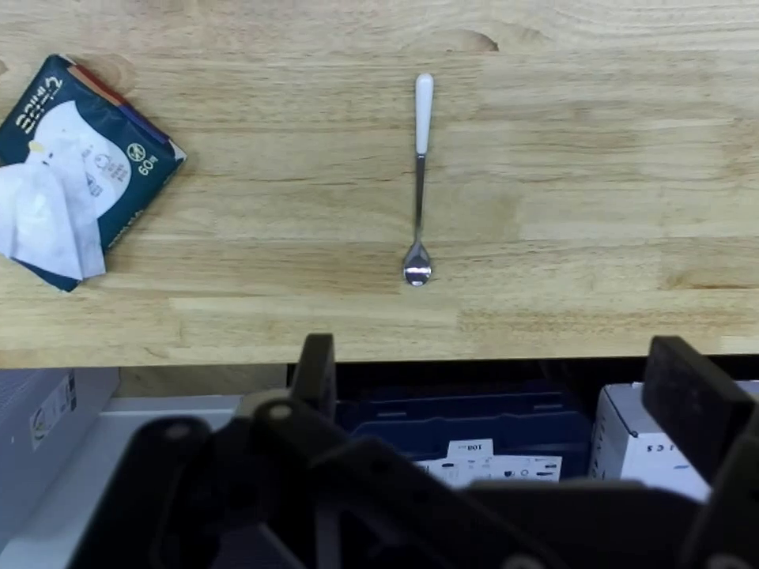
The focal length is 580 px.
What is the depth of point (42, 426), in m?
1.025
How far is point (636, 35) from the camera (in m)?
0.440
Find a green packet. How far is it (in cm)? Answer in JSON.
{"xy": [134, 159], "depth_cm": 44.3}
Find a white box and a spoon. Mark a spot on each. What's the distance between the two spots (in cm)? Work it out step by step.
White box: pixel (636, 455), depth ≈ 80.2 cm
Spoon: pixel (415, 261), depth ≈ 49.8 cm
Offset across the image ≈ 41.1 cm
Depth offset = 80.2 - 49.8 = 30.4 cm
Total distance = sqrt(offset across the image^2 + depth offset^2) = sqrt(41.1^2 + 30.4^2) = 51.1 cm
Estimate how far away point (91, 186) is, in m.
0.446
